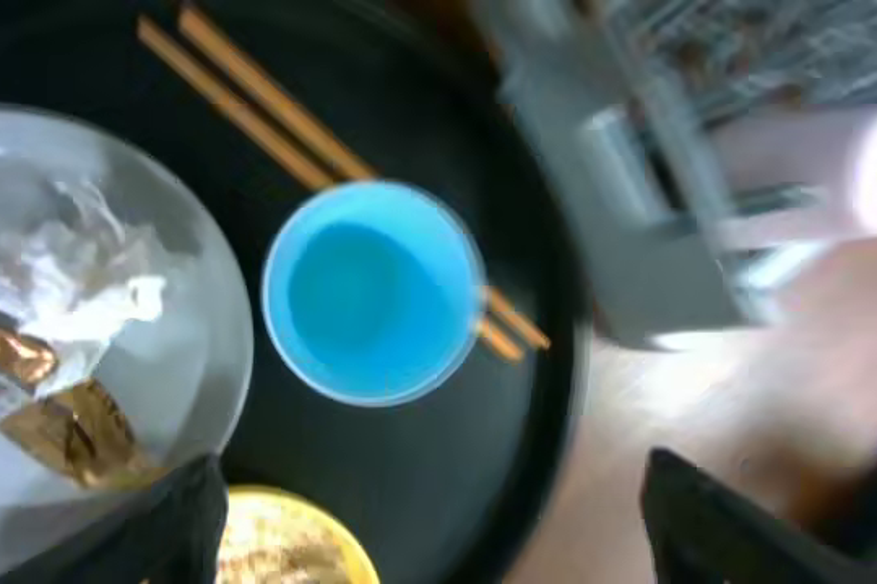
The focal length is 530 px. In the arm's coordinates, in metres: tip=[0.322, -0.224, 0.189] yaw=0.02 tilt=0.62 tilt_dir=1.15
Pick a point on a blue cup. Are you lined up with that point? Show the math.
Blue cup: pixel (374, 289)
Going straight down, the gripper lands at: (330, 388)
Gap right in the picture: about 0.012 m
Gap up in the picture: about 0.049 m
Picture right, in the arm's axes = (cos(yaw), sin(yaw)) = (cos(0.02), sin(0.02)) = (1.000, 0.020)
Picture up, in the arm's axes = (-sin(yaw), cos(yaw)) = (-0.020, 1.000)
Move = gap right * picture right + gap up * picture up = 0.012 * (1.000, 0.020) + 0.049 * (-0.020, 1.000) = (0.011, 0.049) m
Target = tip + move = (0.322, -0.224) + (0.011, 0.049) = (0.333, -0.175) m
Distance to move = sqrt(0.011^2 + 0.049^2) = 0.050 m
Lined up (within 0.02 m)? 0.050 >= 0.02, so no
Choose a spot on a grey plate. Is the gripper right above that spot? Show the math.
Grey plate: pixel (195, 213)
Going straight down, the gripper lands at: (330, 388)
Gap right in the picture: about -0.069 m
Gap up in the picture: about 0.087 m
Picture right, in the arm's axes = (cos(yaw), sin(yaw)) = (cos(0.02), sin(0.02)) = (1.000, 0.020)
Picture up, in the arm's axes = (-sin(yaw), cos(yaw)) = (-0.020, 1.000)
Move = gap right * picture right + gap up * picture up = -0.069 * (1.000, 0.020) + 0.087 * (-0.020, 1.000) = (-0.071, 0.086) m
Target = tip + move = (0.322, -0.224) + (-0.071, 0.086) = (0.251, -0.138) m
Distance to move = sqrt((-0.071)^2 + 0.086^2) = 0.112 m
Lined up (within 0.02 m)? 0.112 >= 0.02, so no
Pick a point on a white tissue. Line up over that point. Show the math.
White tissue: pixel (72, 283)
Going straight down, the gripper lands at: (330, 388)
Gap right in the picture: about -0.123 m
Gap up in the picture: about 0.051 m
Picture right, in the arm's axes = (cos(yaw), sin(yaw)) = (cos(0.02), sin(0.02)) = (1.000, 0.020)
Picture up, in the arm's axes = (-sin(yaw), cos(yaw)) = (-0.020, 1.000)
Move = gap right * picture right + gap up * picture up = -0.123 * (1.000, 0.020) + 0.051 * (-0.020, 1.000) = (-0.124, 0.049) m
Target = tip + move = (0.322, -0.224) + (-0.124, 0.049) = (0.198, -0.175) m
Distance to move = sqrt((-0.124)^2 + 0.049^2) = 0.133 m
Lined up before moving (within 0.02 m)? 0.133 >= 0.02, so no
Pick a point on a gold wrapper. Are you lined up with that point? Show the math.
Gold wrapper: pixel (15, 373)
Going straight down, the gripper lands at: (330, 388)
Gap right in the picture: about -0.142 m
Gap up in the picture: about 0.009 m
Picture right, in the arm's axes = (cos(yaw), sin(yaw)) = (cos(0.02), sin(0.02)) = (1.000, 0.020)
Picture up, in the arm's axes = (-sin(yaw), cos(yaw)) = (-0.020, 1.000)
Move = gap right * picture right + gap up * picture up = -0.142 * (1.000, 0.020) + 0.009 * (-0.020, 1.000) = (-0.142, 0.006) m
Target = tip + move = (0.322, -0.224) + (-0.142, 0.006) = (0.180, -0.218) m
Distance to move = sqrt((-0.142)^2 + 0.006^2) = 0.142 m
Lined up (within 0.02 m)? 0.142 >= 0.02, so no
